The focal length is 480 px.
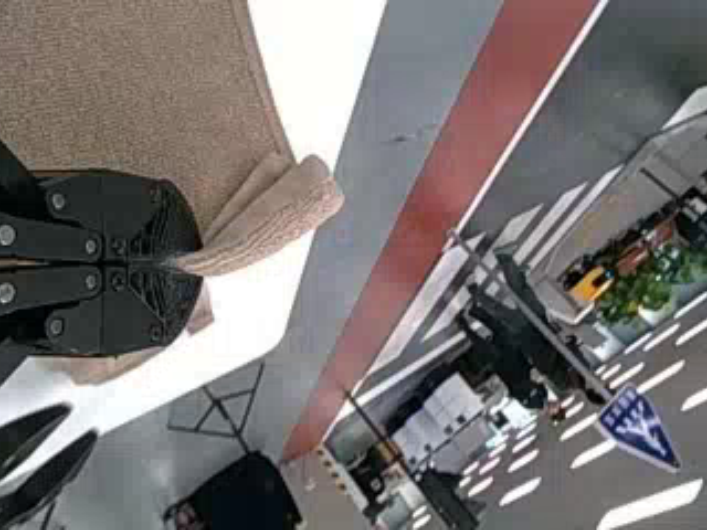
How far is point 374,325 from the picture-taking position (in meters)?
4.252

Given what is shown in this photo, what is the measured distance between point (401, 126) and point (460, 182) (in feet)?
3.383

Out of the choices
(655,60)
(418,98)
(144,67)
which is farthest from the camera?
(655,60)

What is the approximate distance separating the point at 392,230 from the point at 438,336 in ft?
12.193

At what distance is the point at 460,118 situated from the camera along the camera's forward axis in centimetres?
249.7

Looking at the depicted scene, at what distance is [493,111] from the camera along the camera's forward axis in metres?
2.680

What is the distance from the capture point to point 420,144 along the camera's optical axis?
7.934 ft

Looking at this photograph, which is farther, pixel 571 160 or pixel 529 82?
pixel 571 160

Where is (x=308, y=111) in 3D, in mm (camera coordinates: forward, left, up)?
(452, 43, 145)

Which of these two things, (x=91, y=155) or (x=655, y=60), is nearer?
(x=91, y=155)

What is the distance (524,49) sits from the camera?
94.07 inches

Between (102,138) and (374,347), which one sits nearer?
(102,138)

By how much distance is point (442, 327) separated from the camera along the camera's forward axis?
611.6 cm

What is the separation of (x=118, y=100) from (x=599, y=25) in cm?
312.3

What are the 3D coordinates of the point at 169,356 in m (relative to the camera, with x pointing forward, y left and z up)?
(0.626, 0.239, -0.119)

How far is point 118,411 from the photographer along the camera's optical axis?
2.121 feet

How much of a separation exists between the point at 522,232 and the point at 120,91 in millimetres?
5139

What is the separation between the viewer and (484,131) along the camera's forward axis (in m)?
2.785

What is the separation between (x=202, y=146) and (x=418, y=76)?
1.809 meters

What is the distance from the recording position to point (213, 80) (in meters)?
0.356

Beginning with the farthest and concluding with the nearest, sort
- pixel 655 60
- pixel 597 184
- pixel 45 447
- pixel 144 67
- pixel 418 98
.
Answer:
pixel 597 184
pixel 655 60
pixel 418 98
pixel 45 447
pixel 144 67

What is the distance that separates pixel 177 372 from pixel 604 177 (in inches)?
235.77

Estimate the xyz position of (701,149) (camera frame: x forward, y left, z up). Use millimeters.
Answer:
(7642, -5698, 1902)
